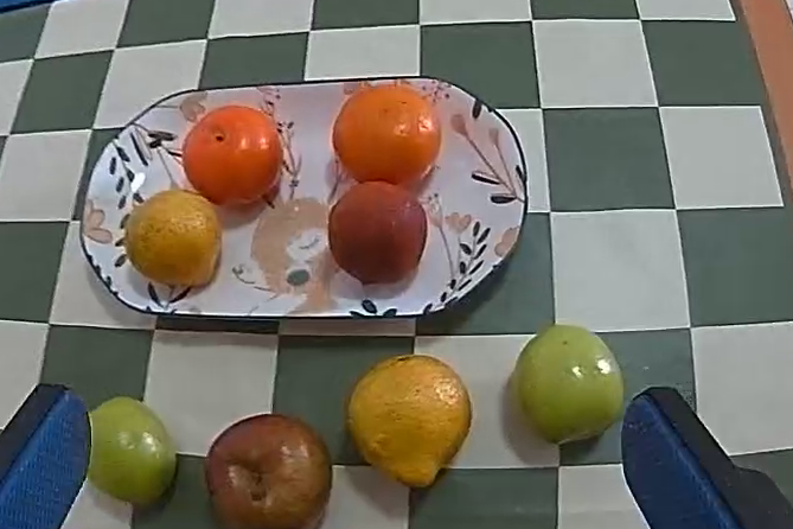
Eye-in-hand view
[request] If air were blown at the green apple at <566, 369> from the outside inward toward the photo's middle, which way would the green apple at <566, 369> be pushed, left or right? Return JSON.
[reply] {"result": "left"}
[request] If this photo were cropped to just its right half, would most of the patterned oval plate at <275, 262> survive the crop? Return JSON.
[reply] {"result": "no"}
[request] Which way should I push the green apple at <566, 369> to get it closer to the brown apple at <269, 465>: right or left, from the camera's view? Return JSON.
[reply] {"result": "left"}
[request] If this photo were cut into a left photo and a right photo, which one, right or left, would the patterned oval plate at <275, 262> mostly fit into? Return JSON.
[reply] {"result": "left"}
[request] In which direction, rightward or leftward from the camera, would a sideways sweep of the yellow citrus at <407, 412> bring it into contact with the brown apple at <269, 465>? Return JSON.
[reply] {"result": "leftward"}
